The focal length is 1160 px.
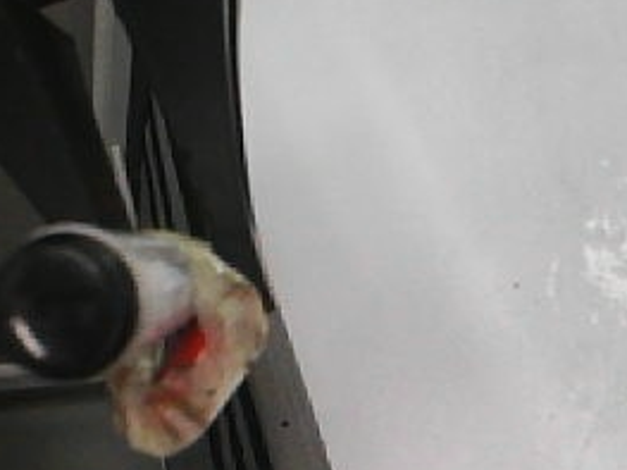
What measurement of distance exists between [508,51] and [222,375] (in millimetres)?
281

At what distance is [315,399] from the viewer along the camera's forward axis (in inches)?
16.10

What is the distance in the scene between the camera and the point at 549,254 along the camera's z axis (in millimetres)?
378

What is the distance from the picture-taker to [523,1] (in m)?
0.431

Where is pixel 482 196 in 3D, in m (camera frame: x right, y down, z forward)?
(0.057, -0.013, 0.405)

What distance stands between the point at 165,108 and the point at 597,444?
0.647ft

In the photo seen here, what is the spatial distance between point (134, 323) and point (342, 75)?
366 mm

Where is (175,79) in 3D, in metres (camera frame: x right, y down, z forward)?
(-0.023, -0.026, 0.192)

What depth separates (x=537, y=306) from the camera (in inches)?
14.69

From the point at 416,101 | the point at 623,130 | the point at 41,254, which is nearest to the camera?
the point at 41,254

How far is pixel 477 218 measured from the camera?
402 mm

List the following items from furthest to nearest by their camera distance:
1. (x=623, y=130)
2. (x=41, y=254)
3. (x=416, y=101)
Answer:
(x=416, y=101) > (x=623, y=130) > (x=41, y=254)

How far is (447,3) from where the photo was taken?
0.456 metres

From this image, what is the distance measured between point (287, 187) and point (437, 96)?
0.070m

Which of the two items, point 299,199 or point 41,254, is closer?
point 41,254

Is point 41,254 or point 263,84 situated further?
point 263,84

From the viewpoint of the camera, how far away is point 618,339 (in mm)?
351

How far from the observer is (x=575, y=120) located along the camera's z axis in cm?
39.4

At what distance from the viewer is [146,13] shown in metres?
0.190

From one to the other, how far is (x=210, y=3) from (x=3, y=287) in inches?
3.42

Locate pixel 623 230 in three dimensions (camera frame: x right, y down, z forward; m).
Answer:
(0.093, -0.001, 0.365)

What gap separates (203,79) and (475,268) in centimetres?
21.8
